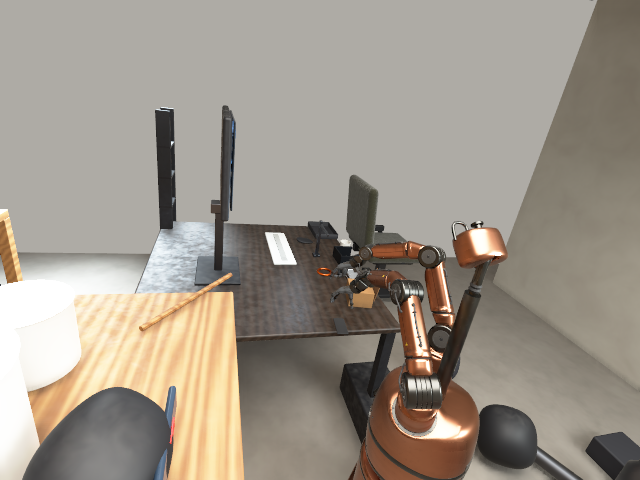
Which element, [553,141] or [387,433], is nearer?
[387,433]

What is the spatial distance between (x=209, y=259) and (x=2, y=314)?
130.3 cm

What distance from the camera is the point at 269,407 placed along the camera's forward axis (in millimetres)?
2191

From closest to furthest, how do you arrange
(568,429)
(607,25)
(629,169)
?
(568,429)
(629,169)
(607,25)

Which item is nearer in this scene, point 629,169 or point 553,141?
point 629,169

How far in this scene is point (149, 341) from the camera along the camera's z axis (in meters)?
1.316

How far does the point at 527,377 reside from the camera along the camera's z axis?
278.5cm

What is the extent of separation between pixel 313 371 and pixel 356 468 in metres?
1.034

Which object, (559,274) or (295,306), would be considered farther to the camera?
(559,274)

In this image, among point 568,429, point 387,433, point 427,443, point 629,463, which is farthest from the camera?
point 568,429

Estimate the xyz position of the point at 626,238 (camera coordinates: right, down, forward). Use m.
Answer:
(2.570, -0.013, 2.926)

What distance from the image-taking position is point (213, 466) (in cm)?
92.3

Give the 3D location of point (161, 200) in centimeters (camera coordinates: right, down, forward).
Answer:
(-117.1, -29.2, 258.0)

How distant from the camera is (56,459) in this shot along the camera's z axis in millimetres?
678

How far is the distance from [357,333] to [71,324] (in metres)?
1.240

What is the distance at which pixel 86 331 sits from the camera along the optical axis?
4.330 feet

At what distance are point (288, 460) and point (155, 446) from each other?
136.2 centimetres

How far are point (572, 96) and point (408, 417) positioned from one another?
12.192 feet

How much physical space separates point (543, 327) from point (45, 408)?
3.965m

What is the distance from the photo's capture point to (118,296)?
1.547 metres

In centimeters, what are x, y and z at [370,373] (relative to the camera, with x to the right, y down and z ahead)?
(33.0, 87.1, 227.8)

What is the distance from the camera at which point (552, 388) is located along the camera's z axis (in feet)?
8.879

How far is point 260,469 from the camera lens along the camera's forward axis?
182.9cm
